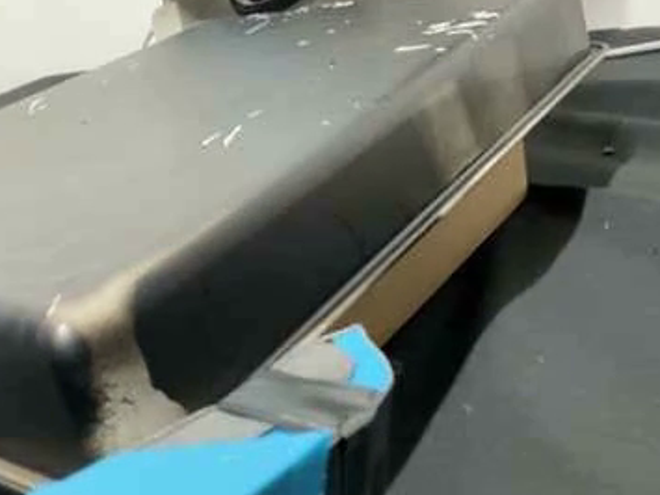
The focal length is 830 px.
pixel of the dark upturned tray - (x=132, y=203)
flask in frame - False.
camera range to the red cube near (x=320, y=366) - Red cube not visible.
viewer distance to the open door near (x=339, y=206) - Not in the image.
